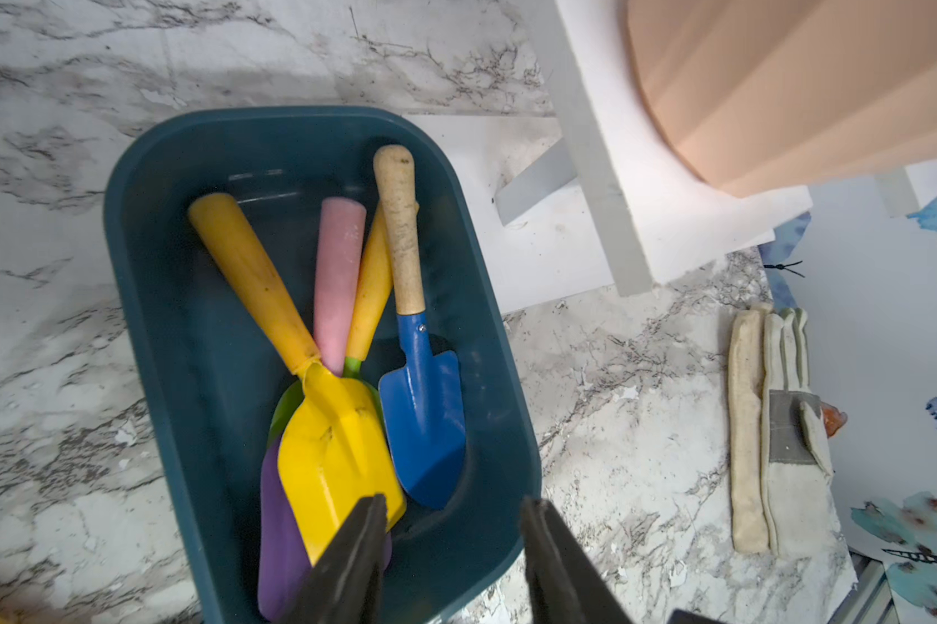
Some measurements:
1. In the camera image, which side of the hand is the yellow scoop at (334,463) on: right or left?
left
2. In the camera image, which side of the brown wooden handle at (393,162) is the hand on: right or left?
right
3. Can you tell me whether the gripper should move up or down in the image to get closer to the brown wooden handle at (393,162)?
up
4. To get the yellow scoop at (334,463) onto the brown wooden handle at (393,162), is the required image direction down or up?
up
